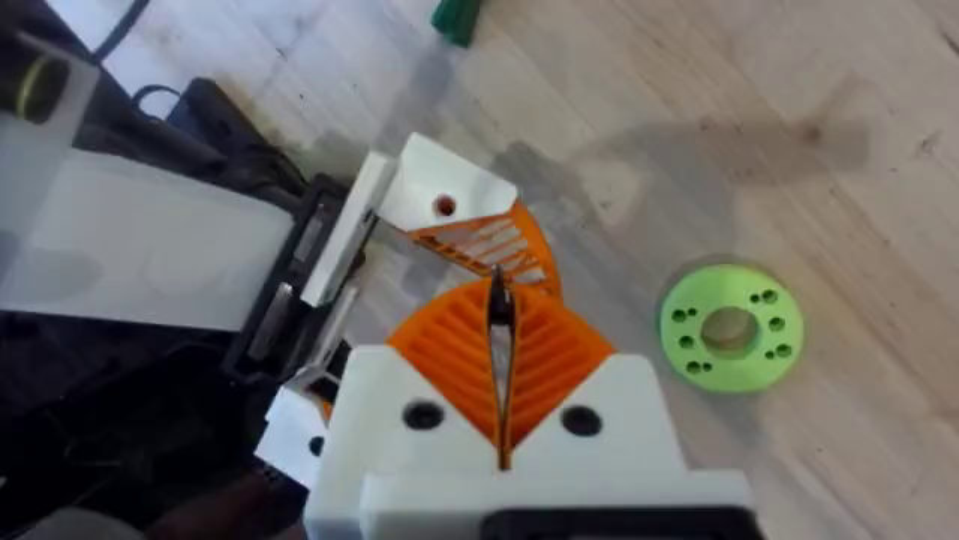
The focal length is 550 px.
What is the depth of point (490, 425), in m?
0.14
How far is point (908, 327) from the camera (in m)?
0.35
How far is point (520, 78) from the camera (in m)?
0.39
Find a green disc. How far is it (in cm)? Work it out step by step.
Position in the image: (737, 365)
Opposite edges: (731, 264), (731, 392)
Size in pixels = 392 - 264 = 128 px
True size ~ 8.9 cm
Distance from the camera = focal length * true size / size in pixels = 550 * 8.9 / 128 = 38.2 cm
